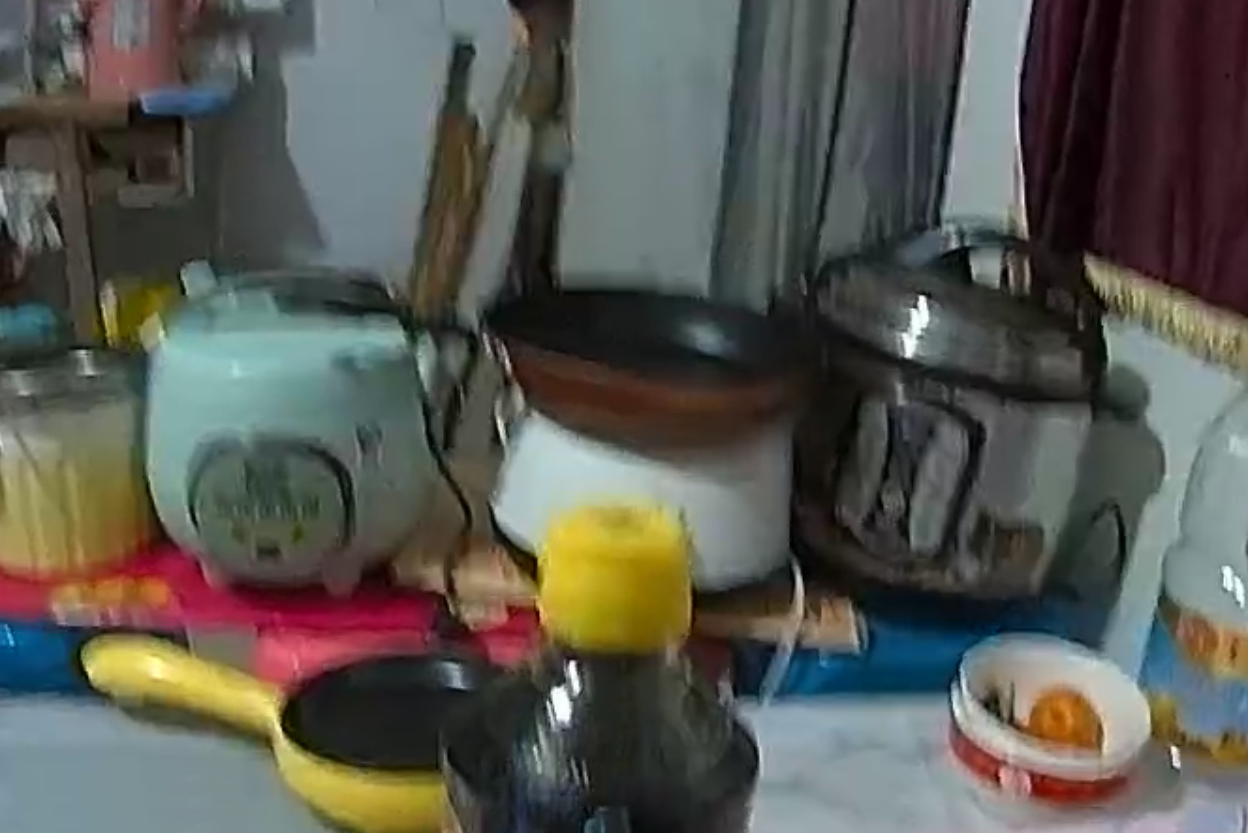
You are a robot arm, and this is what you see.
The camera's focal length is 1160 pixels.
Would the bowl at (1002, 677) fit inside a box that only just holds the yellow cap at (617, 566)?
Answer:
no
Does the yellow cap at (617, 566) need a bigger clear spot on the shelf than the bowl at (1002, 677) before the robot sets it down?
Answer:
no
